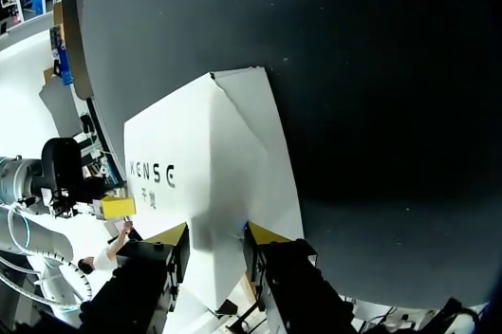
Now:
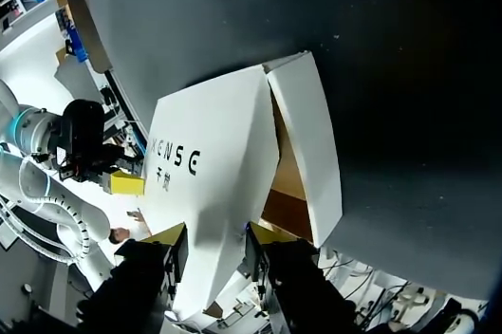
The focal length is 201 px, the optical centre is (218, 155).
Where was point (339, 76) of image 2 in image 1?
[289, 97]
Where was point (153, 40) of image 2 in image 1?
[131, 68]
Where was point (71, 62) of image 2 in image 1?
[57, 83]
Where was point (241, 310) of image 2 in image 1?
out of view
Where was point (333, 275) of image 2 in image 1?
hidden
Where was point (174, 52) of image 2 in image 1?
[148, 81]
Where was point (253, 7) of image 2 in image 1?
[217, 37]
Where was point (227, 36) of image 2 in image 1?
[193, 66]
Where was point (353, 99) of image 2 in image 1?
[303, 117]
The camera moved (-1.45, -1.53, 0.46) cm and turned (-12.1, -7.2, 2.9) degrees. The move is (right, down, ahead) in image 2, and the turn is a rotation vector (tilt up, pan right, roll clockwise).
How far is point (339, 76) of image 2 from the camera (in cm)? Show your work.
Same point in image 1: (289, 97)
Lens distortion: too large to triangulate
Estimated depth ≈ 9.2 cm
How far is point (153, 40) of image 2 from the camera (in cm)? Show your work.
Same point in image 1: (131, 68)
Lens distortion: too large to triangulate
Estimated depth ≈ 24.8 cm
